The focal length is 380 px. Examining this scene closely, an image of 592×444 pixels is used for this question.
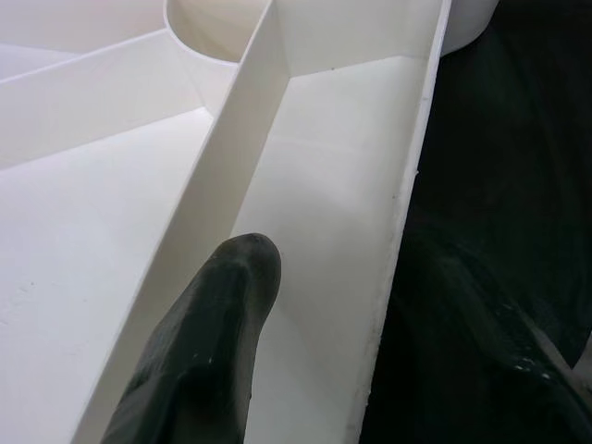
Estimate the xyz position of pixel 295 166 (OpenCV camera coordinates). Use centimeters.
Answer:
(-0.2, -2.1, 15.6)

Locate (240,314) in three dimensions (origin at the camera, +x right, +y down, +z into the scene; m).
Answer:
(-0.010, 0.017, 0.065)

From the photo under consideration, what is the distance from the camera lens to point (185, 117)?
0.194 m

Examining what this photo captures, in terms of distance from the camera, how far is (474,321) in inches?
2.43

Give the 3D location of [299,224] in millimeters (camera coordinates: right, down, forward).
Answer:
(0, 3, 143)

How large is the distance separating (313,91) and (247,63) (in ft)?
0.126

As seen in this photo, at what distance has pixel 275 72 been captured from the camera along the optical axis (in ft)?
0.541

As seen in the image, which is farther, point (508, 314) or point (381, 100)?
point (381, 100)

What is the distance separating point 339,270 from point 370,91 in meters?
0.085

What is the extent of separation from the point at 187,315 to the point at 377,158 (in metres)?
0.103

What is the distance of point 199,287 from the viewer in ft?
0.232

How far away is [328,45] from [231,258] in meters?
0.126

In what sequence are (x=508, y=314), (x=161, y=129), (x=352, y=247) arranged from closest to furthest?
(x=508, y=314)
(x=352, y=247)
(x=161, y=129)

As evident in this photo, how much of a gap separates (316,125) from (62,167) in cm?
13.6

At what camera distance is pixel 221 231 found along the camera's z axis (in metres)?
0.139

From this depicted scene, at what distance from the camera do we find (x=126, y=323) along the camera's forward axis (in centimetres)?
9.4

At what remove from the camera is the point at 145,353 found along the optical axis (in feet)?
0.212

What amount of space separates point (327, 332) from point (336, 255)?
0.101ft

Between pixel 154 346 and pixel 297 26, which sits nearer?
pixel 154 346

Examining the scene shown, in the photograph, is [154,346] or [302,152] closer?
[154,346]

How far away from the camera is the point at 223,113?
5.30 inches

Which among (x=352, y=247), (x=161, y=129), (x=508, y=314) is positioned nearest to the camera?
(x=508, y=314)

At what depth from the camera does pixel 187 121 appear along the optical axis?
0.633ft
